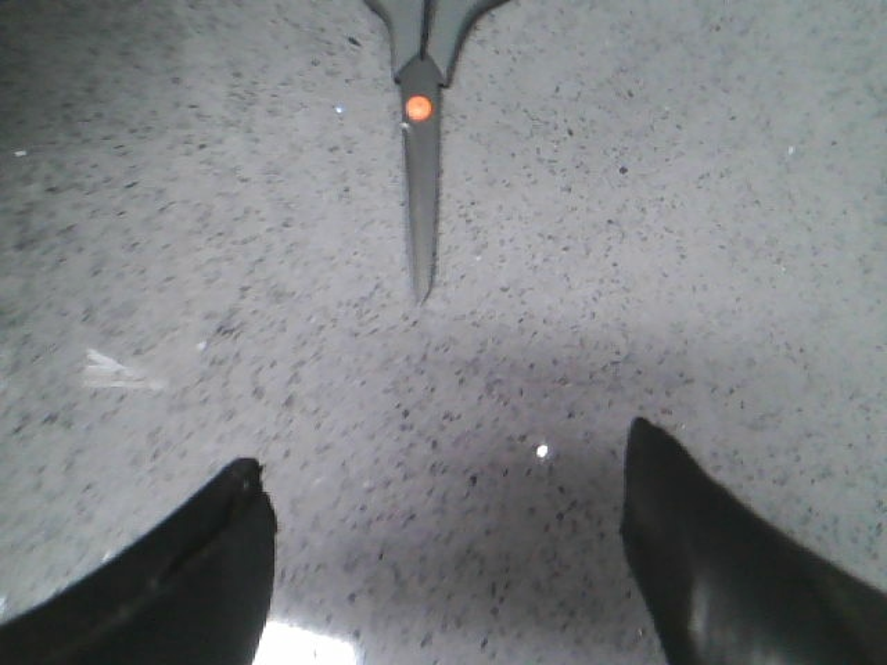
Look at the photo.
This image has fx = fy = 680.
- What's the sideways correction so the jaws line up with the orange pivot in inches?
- 0.5 inches left.
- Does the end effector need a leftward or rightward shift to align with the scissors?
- Left.
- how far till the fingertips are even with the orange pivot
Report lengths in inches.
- Around 7.4 inches.
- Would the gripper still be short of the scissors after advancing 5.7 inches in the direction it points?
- Yep.
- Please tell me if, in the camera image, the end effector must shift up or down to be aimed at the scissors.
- Up.
